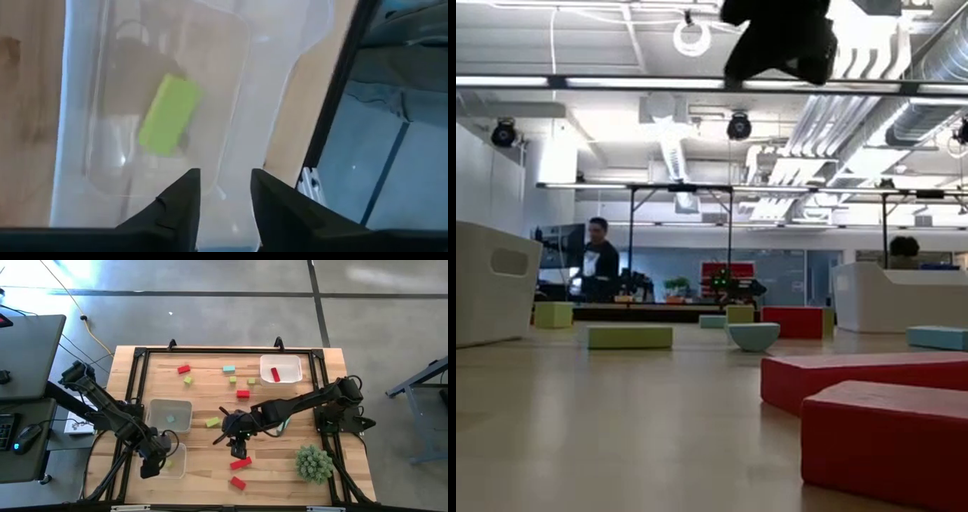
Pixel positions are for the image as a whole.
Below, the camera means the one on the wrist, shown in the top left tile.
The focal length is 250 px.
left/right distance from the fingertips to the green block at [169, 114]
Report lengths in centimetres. The off-center distance of the green block at [169, 114] from the gripper centerline is 4.3 centimetres to the left.
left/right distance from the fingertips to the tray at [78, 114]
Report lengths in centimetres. The off-center distance of the tray at [78, 114] from the gripper centerline is 10.9 centimetres to the left.
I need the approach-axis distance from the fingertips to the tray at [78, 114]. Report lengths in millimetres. The fingertips would come level with the tray at [78, 114] after a forward move of 84 millimetres.
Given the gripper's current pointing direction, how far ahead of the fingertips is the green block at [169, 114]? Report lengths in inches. The forward offset of the green block at [169, 114] from the gripper's fingertips along the gripper's axis is 4.2 inches.
